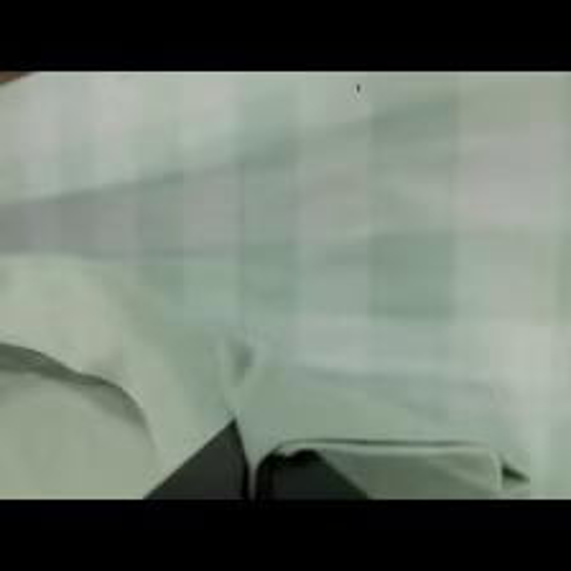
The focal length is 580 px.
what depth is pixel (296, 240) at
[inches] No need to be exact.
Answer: Pixel (296, 240) sits about 12 inches away.
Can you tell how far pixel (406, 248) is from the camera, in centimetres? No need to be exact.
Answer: Pixel (406, 248) sits about 26 centimetres away.
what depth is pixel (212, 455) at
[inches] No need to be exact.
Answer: Pixel (212, 455) sits about 6 inches away.
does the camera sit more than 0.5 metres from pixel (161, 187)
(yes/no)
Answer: No.
